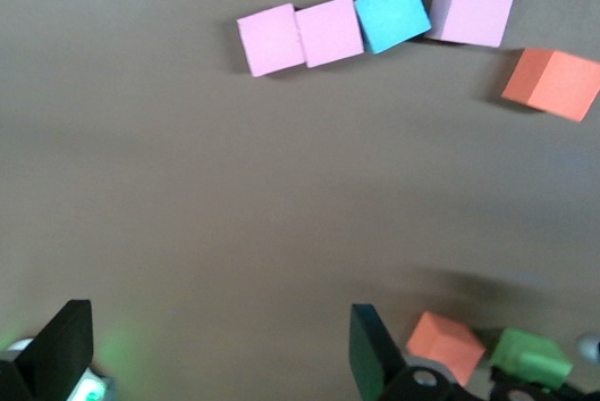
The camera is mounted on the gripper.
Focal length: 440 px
> Relative to the fingertips, is the lilac-pink block located at (468,9) or the pink block located at (270,34) nearer?
The pink block
